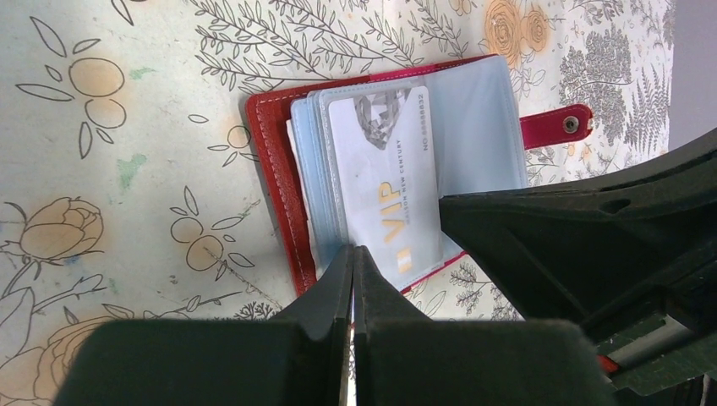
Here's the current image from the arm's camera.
Q1. Please tell me how long the pale VIP card at (x=381, y=135) is. [cm]
A1. 8.6

Q2. How far into the scene is the pale VIP card at (x=381, y=135), counting from the camera? [cm]
A2. 14.9

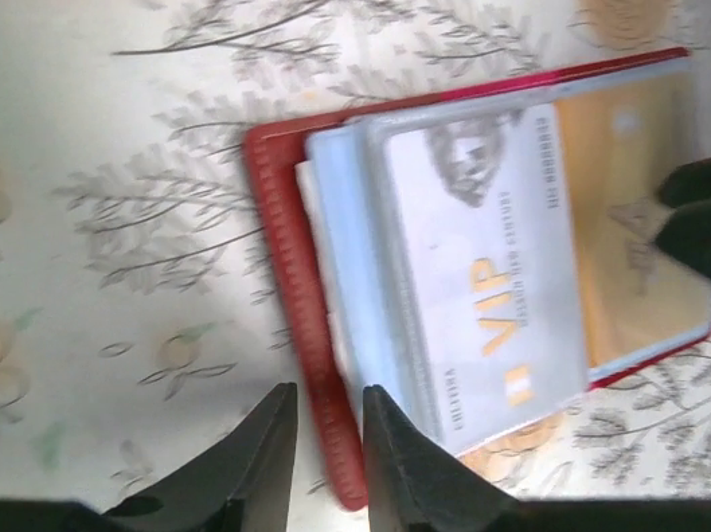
Q3. How far into the scene is the pale VIP card at (x=476, y=165), counting from the camera? [cm]
A3. 15.3

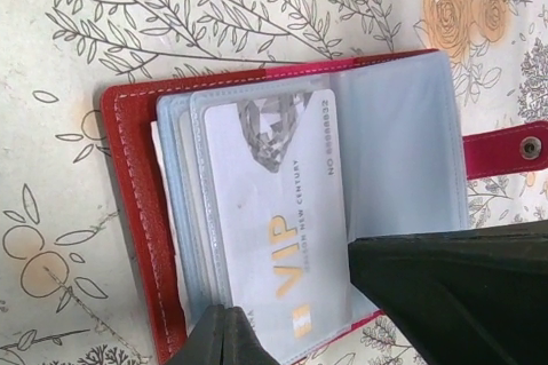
Q4. How far into the scene is the pale VIP card at (x=271, y=134), counting from the camera? [cm]
A4. 15.2

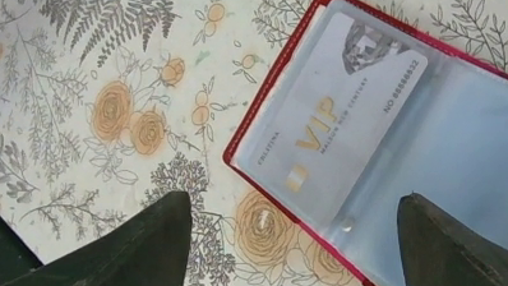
Q5. How far into the scene is the card holder at (x=387, y=118), counting from the camera? [cm]
A5. 23.3

